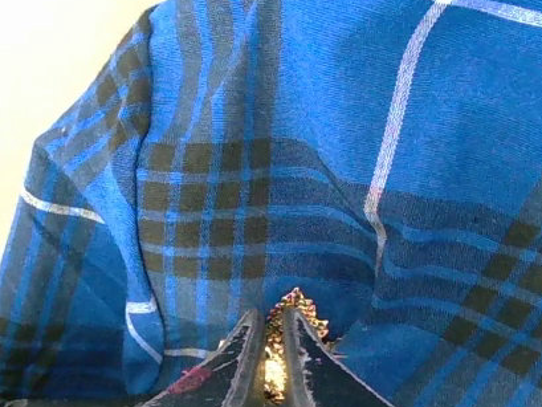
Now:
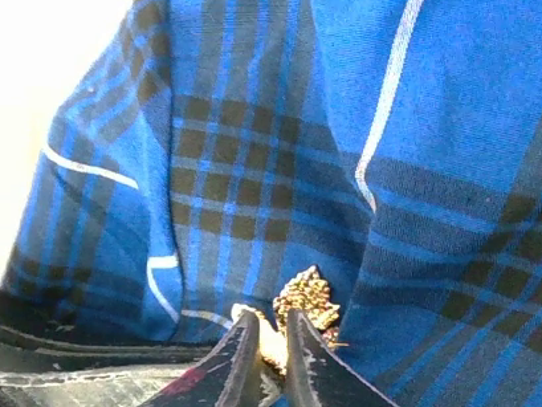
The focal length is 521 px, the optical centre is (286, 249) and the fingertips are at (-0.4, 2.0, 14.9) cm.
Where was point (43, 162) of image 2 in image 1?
[21, 207]
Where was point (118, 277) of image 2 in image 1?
[94, 328]
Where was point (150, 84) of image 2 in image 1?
[120, 133]
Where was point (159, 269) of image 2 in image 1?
[137, 314]
